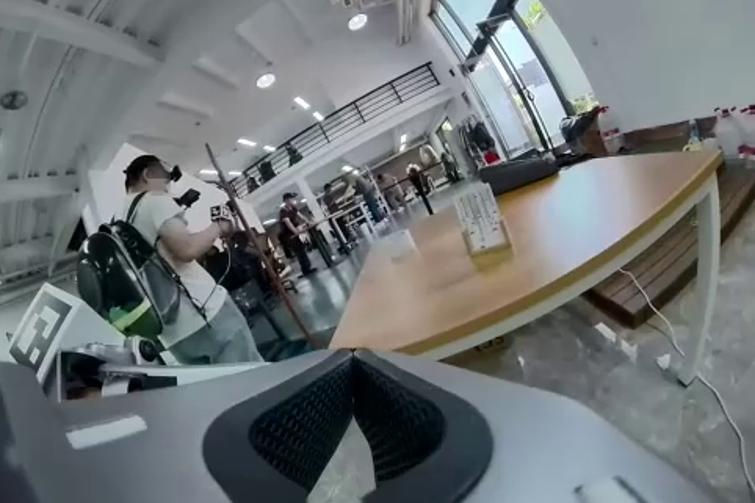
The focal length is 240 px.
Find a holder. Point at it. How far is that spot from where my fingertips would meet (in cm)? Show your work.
Where the fingertips would meet: pixel (341, 340), depth ≈ 10.7 cm
Holder: pixel (480, 220), depth ≈ 49.4 cm
Forward = object depth − fingertip depth = 49.4 − 10.7 = 38.7 cm
Right of the fingertips ≈ 28.4 cm
Down from the fingertips ≈ -7.5 cm
Distance = √(forward² + right² + down²) = √(38.7² + 28.4² + (-7.5)²) = 48.6 cm
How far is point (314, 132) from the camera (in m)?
6.013
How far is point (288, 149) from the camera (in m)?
5.957
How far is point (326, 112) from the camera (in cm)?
603.8
